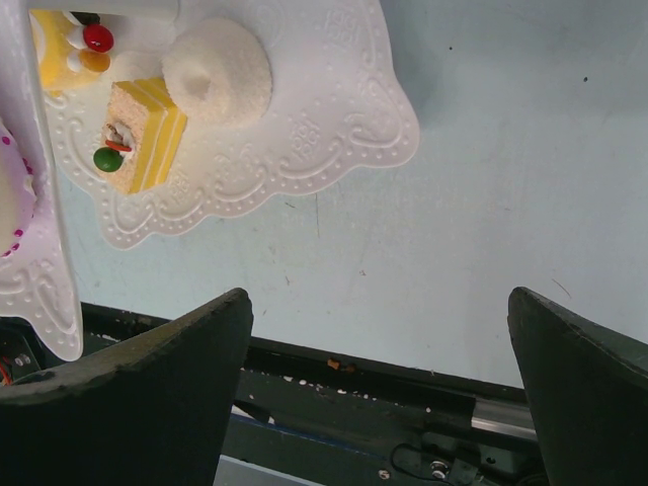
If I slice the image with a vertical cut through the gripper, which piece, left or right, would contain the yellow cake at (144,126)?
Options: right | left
left
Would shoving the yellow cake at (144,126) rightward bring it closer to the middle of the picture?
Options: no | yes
yes
